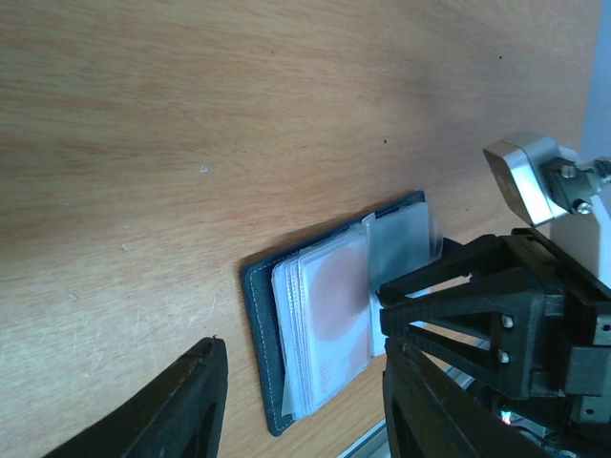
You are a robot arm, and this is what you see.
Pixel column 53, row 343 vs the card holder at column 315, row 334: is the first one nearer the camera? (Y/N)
Y.
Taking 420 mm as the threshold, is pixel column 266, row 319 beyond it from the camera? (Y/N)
N.
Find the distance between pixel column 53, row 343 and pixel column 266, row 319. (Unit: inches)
Roughly 3.5 in.
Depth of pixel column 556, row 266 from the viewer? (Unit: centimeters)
Roughly 18.7 cm.
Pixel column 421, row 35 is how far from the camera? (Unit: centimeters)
Roughly 24.6 cm.
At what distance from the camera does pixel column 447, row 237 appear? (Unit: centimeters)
Roughly 31.6 cm.
